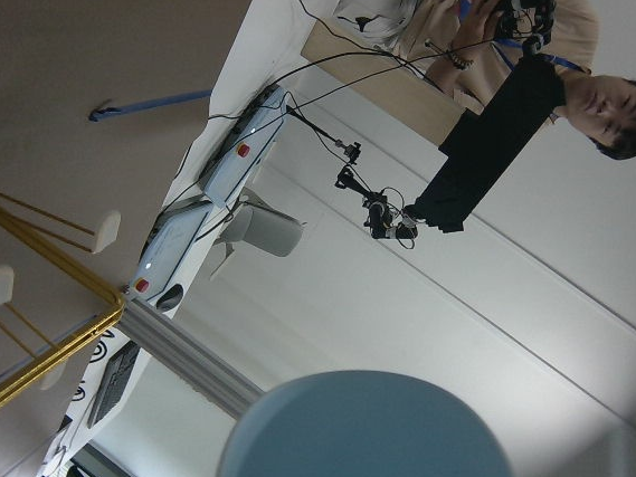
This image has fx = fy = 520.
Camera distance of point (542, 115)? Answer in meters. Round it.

About 1.09 meters.

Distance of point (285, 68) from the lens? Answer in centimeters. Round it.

About 119 centimeters.

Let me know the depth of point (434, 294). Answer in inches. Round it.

About 107 inches.

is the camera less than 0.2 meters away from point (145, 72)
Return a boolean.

False

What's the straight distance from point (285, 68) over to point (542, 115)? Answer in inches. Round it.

About 23 inches.

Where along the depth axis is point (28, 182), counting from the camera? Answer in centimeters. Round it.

About 46 centimeters.

